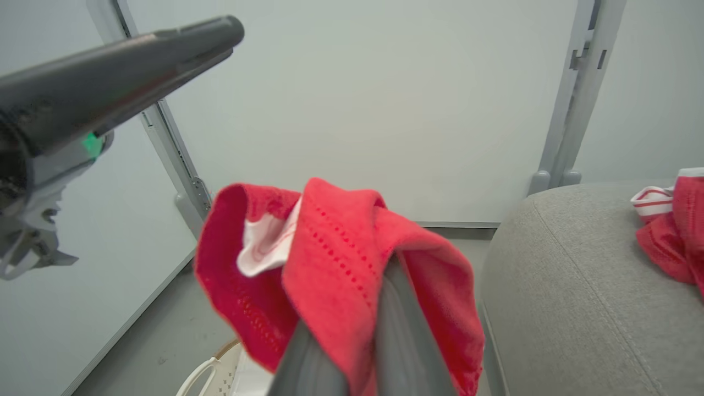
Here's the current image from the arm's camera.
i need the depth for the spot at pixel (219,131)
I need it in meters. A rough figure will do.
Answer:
That's 0.73 m.
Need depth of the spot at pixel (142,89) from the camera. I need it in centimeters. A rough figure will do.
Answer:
10 cm.
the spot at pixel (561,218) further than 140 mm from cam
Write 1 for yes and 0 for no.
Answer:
1
